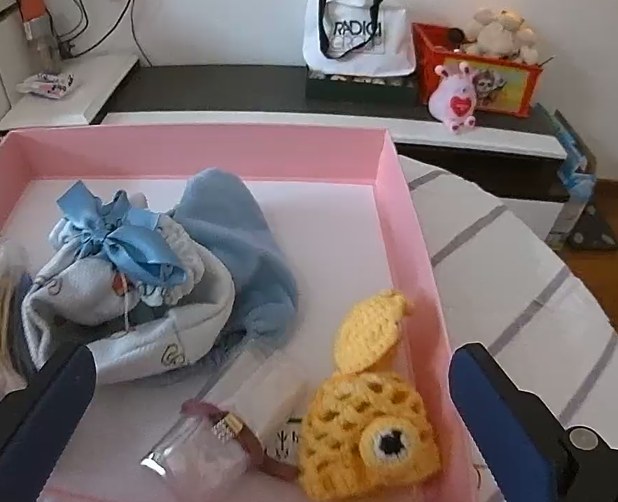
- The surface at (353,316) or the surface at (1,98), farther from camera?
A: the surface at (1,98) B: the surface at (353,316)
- A: the surface at (1,98)
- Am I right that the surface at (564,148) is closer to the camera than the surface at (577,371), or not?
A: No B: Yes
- A: No
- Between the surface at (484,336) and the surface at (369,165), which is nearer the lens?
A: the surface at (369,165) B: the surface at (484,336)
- B: the surface at (484,336)
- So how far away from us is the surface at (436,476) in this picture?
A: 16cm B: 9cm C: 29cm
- A: 16cm
